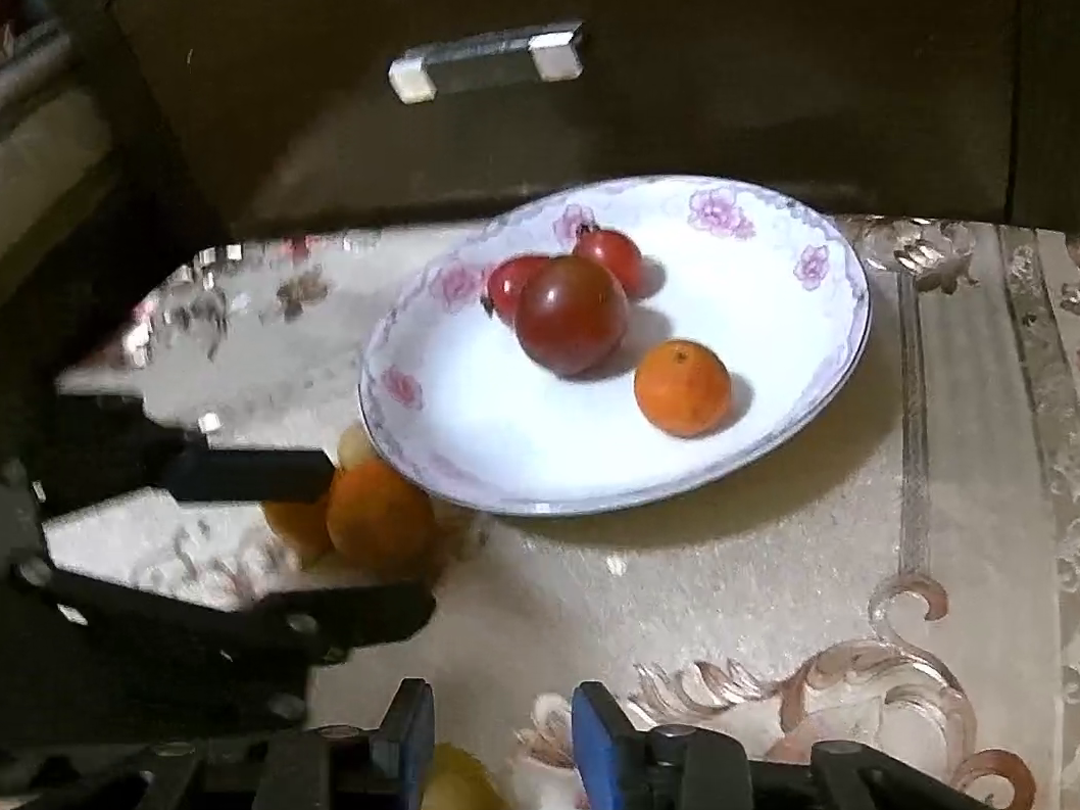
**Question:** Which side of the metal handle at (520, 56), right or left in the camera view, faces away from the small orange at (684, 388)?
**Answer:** left

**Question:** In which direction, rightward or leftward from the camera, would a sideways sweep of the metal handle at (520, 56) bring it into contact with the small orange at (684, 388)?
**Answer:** rightward

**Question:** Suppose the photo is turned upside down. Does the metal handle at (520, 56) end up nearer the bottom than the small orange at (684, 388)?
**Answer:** yes

